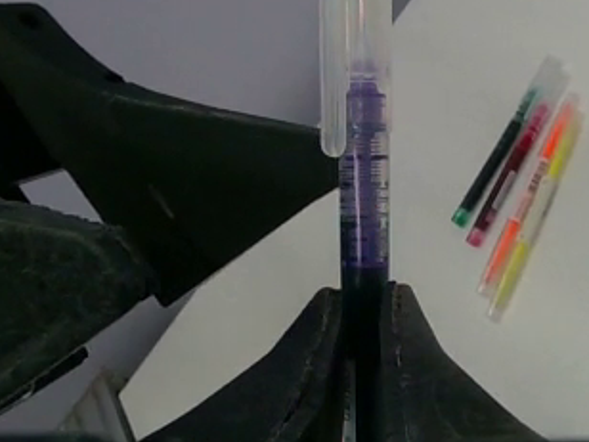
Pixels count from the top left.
[INFO] distance between point 169,90 and the purple pen @ 362,222: 555 millimetres
[INFO] point 354,146 depth (from camera): 142 millimetres
[INFO] distance from camera to point 450,377: 95 millimetres
[INFO] viewer distance to the purple pen @ 362,222: 144 millimetres
